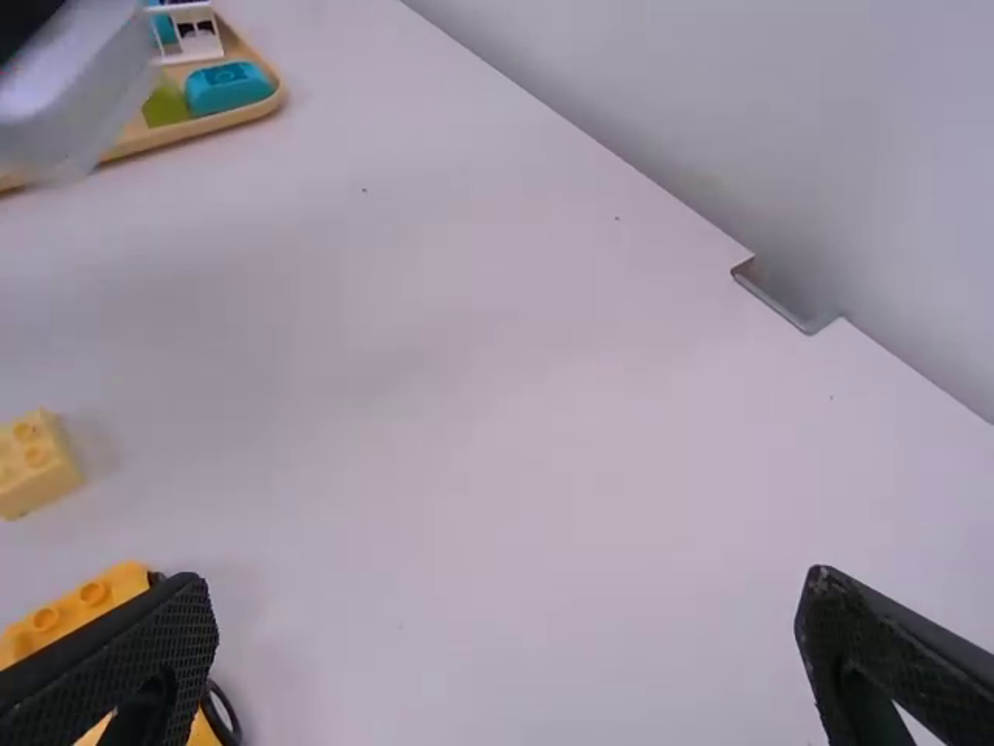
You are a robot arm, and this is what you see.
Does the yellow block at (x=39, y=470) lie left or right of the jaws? left
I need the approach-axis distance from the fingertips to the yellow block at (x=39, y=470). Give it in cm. 14.7 cm
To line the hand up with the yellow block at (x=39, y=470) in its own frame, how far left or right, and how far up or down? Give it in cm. 20.0 cm to the left, 7.6 cm down
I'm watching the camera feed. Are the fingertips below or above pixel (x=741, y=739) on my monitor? above
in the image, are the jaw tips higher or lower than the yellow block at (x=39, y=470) lower
